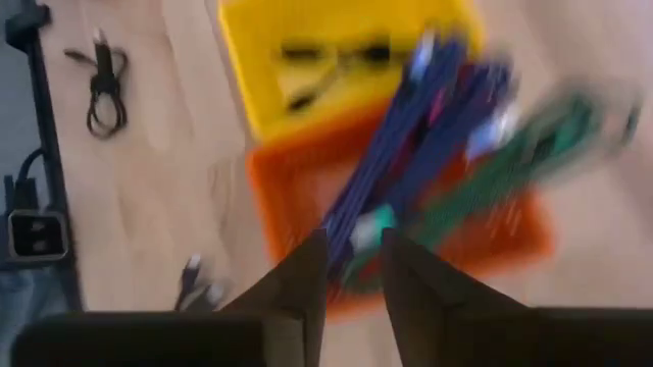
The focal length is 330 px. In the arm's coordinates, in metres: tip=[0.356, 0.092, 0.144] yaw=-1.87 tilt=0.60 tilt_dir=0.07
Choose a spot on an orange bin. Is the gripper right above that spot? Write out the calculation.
Orange bin: at (302, 167)
Going straight down, the gripper lands at: (384, 247)
Offset right in the image ~ -0.056 m
Offset up in the image ~ 0.057 m
Image right, in the arm's axes = (cos(yaw), sin(yaw)) = (cos(-1.87), sin(-1.87)) = (-0.295, -0.956)
Image up, in the arm's axes = (-sin(yaw), cos(yaw)) = (0.956, -0.295)
Move = offset right * image right + offset up * image up = -0.056 * (-0.295, -0.956) + 0.057 * (0.956, -0.295) = (0.071, 0.037) m
Target = tip + move = (0.356, 0.092) + (0.071, 0.037) = (0.427, 0.129) m
Length of the move = sqrt(0.071**2 + 0.037**2) = 0.080 m
Lined up (within 0.02 m)? 0.080 >= 0.02, so no
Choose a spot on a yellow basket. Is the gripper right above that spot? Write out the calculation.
Yellow basket: at (339, 23)
Going straight down, the gripper lands at: (384, 247)
Offset right in the image ~ -0.032 m
Offset up in the image ~ 0.184 m
Image right, in the arm's axes = (cos(yaw), sin(yaw)) = (cos(-1.87), sin(-1.87)) = (-0.295, -0.956)
Image up, in the arm's axes = (-sin(yaw), cos(yaw)) = (0.956, -0.295)
Move = offset right * image right + offset up * image up = -0.032 * (-0.295, -0.956) + 0.184 * (0.956, -0.295) = (0.185, -0.024) m
Target = tip + move = (0.356, 0.092) + (0.185, -0.024) = (0.541, 0.068) m
Length of the move = sqrt(0.185**2 + (-0.024)**2) = 0.187 m
Lined up (within 0.02 m)? 0.187 >= 0.02, so no
